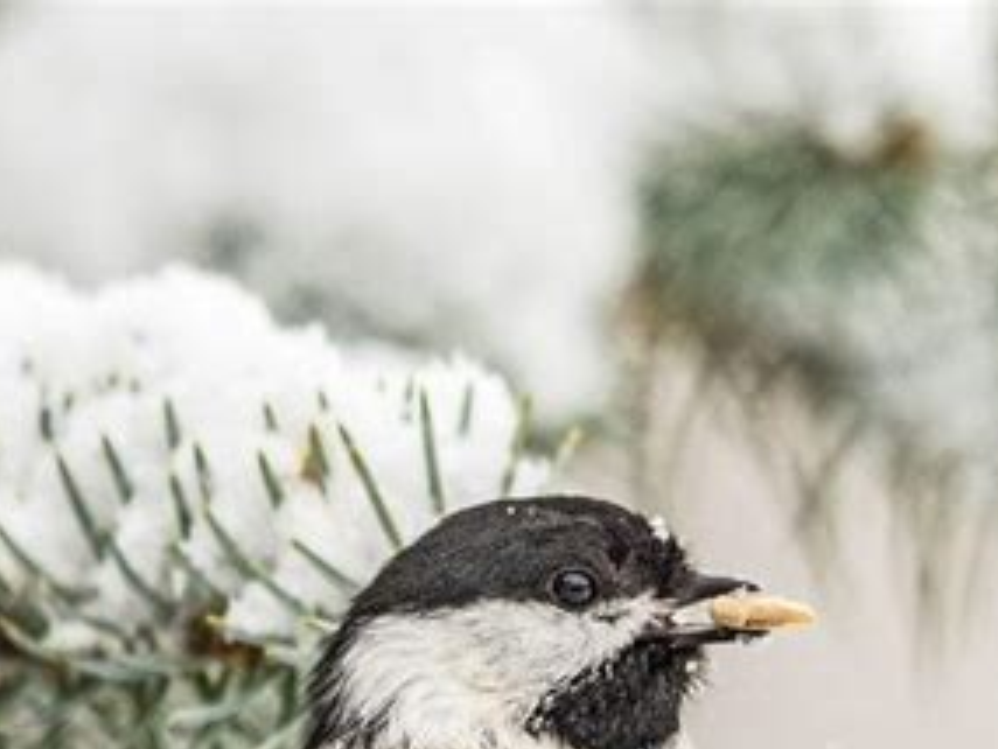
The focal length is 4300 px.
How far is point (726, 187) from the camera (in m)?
0.49
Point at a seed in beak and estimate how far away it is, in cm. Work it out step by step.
Position in the image: (758, 614)
Opposite edges: (709, 610), (814, 614)
Size in the image = sqrt((814 - 709)**2 + (614 - 610)**2) = 105 px
Physical size ~ 1.0 cm
Distance from the camera = focal length * physical size / size in the image = 4300 * 1.0 / 105 = 41.0 cm
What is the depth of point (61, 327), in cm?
41.0
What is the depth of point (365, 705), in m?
0.40
